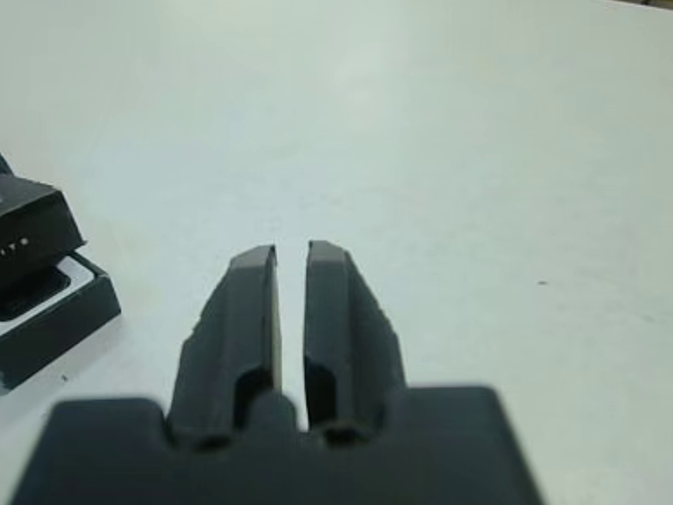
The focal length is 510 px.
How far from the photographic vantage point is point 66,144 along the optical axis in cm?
31.3

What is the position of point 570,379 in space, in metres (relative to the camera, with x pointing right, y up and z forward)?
(0.080, -0.044, 0.182)

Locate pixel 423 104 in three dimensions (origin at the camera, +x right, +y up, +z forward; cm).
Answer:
(5.8, 9.9, 35.8)

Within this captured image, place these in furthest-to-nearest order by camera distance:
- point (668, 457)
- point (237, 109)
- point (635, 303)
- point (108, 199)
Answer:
1. point (237, 109)
2. point (108, 199)
3. point (635, 303)
4. point (668, 457)

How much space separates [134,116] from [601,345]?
306 mm

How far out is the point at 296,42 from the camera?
461mm

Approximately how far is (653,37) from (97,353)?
19.46 inches

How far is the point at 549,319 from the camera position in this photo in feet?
0.670

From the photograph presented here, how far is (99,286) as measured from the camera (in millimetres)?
188

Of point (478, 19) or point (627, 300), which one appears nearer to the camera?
point (627, 300)

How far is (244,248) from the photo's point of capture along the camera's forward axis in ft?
0.771

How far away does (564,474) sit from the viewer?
0.154 metres

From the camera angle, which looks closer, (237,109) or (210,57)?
(237,109)

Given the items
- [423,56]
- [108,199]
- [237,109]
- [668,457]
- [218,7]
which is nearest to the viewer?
[668,457]

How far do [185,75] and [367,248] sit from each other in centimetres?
25.3

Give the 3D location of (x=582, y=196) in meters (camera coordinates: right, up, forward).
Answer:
(0.123, 0.028, 0.273)

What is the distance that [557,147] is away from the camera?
12.30 inches

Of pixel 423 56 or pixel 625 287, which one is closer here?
pixel 625 287

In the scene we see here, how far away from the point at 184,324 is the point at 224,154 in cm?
13.8

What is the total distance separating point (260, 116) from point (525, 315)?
22.0 centimetres

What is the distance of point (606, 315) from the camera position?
0.207m

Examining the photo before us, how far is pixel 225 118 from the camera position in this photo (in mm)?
343

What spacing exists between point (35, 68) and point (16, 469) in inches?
15.04
